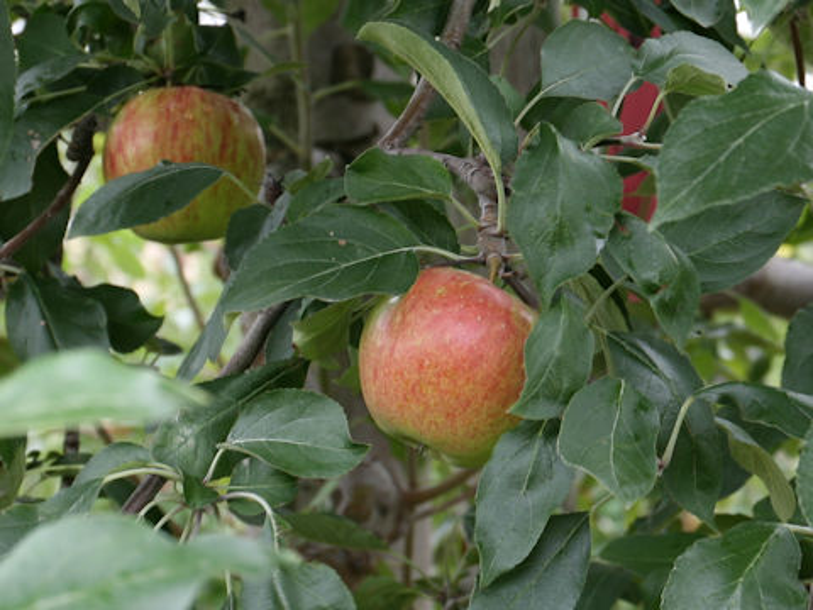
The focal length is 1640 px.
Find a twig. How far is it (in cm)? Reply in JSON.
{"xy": [227, 370], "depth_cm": 73.0}
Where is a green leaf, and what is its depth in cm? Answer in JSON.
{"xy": [326, 260], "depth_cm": 65.9}
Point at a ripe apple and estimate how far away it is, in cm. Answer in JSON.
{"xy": [446, 363], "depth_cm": 65.9}
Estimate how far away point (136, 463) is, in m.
0.65
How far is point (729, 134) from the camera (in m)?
0.56
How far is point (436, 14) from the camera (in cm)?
77.7
